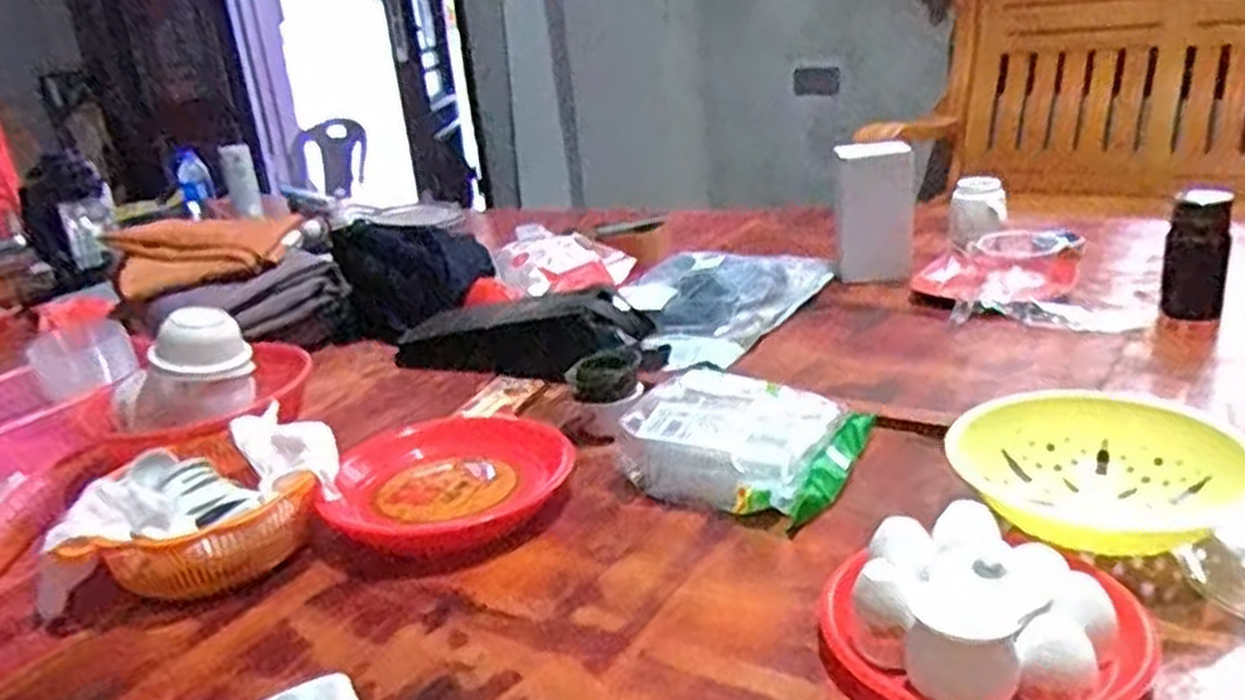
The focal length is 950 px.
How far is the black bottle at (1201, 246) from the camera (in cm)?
119.6
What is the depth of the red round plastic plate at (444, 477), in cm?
98.2
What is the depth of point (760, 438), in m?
0.952
